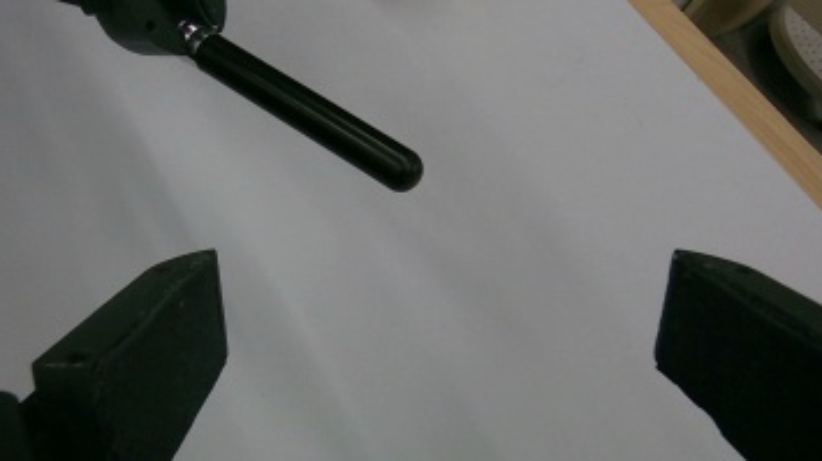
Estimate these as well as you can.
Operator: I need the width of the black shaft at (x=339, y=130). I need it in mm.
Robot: 11
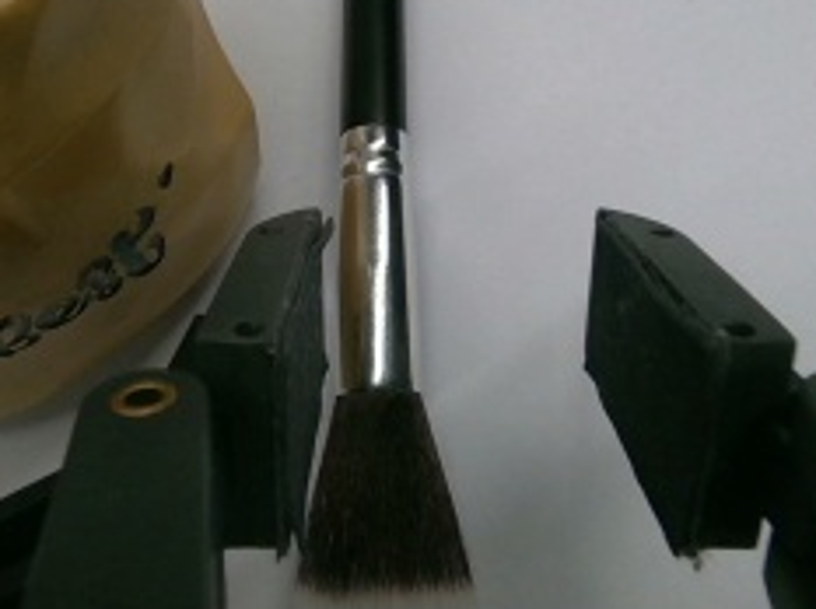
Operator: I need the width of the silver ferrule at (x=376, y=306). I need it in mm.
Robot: 11
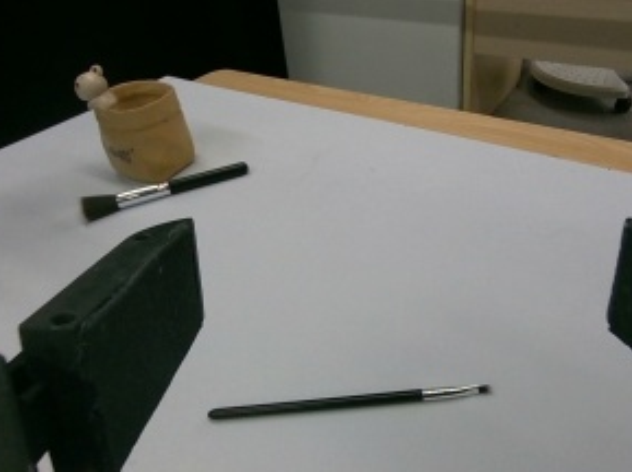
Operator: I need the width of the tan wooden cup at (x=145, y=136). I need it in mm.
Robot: 76
